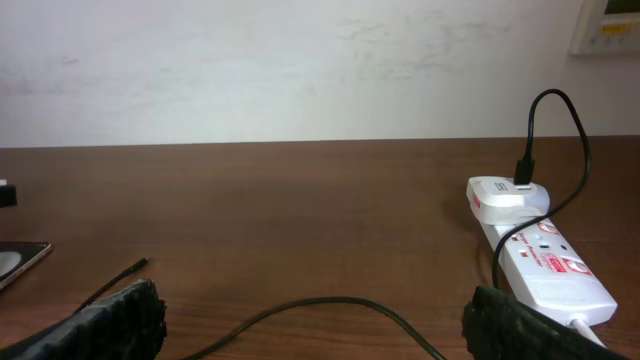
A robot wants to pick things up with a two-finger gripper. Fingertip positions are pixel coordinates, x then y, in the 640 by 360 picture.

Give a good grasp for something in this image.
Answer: [[495, 174], [551, 191]]

